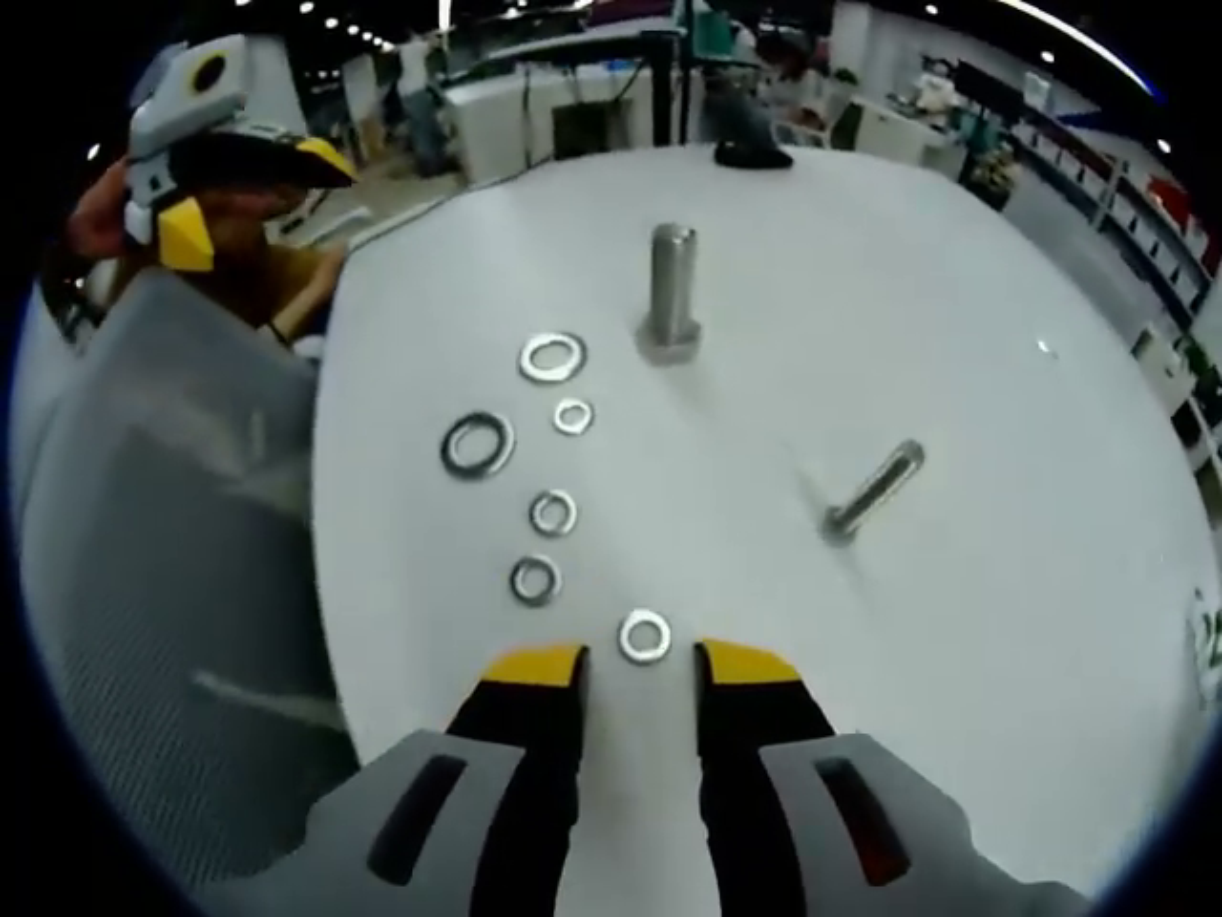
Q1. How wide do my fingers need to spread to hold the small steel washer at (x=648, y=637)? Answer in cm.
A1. The small steel washer at (x=648, y=637): about 2 cm.

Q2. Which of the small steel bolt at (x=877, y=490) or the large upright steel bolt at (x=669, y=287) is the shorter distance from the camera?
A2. Should be the small steel bolt.

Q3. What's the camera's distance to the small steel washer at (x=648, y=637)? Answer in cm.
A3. 13 cm from the camera.

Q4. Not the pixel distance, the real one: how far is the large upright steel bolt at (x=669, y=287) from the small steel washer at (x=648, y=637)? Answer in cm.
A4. About 14 cm.

